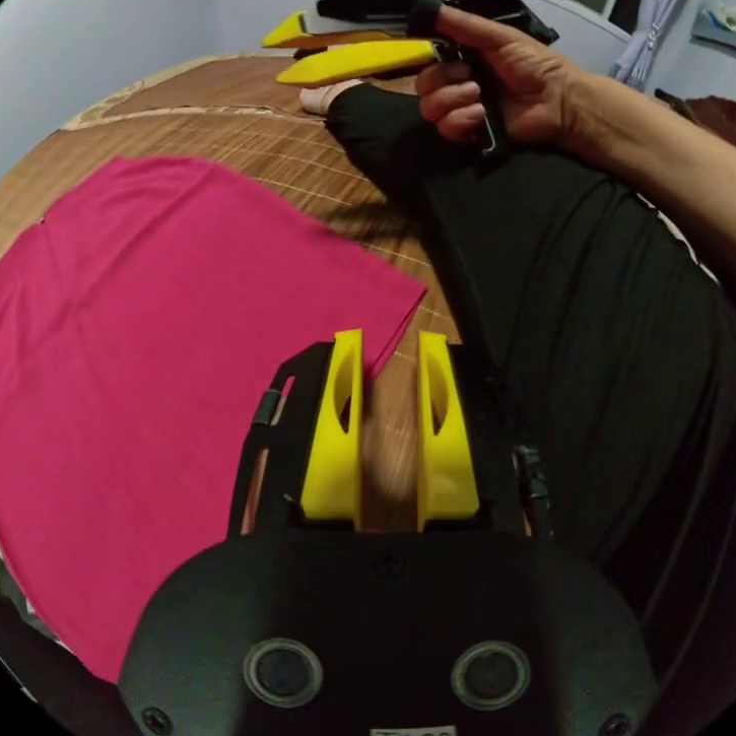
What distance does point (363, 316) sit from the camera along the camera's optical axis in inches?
13.59

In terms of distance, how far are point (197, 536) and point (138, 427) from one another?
13.1 cm

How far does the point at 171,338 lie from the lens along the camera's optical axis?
0.991ft

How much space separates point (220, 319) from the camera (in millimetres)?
321

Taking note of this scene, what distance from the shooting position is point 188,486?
244 millimetres

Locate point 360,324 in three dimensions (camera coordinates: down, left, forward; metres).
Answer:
(-0.052, 0.009, 0.339)

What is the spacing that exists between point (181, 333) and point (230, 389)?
0.103 m

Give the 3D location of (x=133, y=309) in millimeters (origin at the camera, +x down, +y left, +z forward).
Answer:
(-70, 318, 307)

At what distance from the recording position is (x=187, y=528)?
0.228 metres

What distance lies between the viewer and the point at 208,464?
0.844 feet

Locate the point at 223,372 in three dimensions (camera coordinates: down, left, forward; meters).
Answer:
(0.007, 0.159, 0.296)

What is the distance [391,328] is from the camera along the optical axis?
34.1 centimetres

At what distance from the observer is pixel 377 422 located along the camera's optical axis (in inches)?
12.04

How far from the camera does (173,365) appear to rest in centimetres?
29.0
